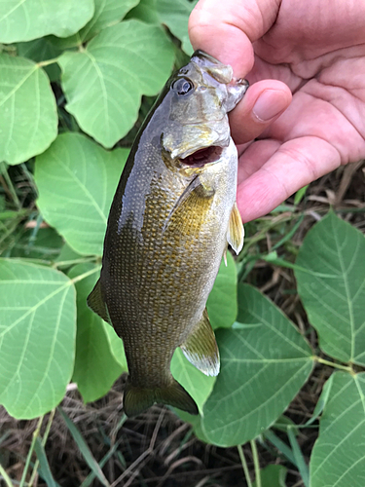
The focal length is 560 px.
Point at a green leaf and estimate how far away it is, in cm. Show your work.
Pixel: (255, 372)
Opposite edges: (232, 444), (274, 306)
Apparent size = √((274 − 232)² + (444 − 306)²) = 144 px
Physical size ≈ 8.5 cm
Distance = focal length × physical size ÷ apparent size = 560 × 8.5 ÷ 144 = 33.1 cm
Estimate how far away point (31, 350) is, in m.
0.309
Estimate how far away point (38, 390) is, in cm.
30.8
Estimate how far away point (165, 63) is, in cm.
32.4
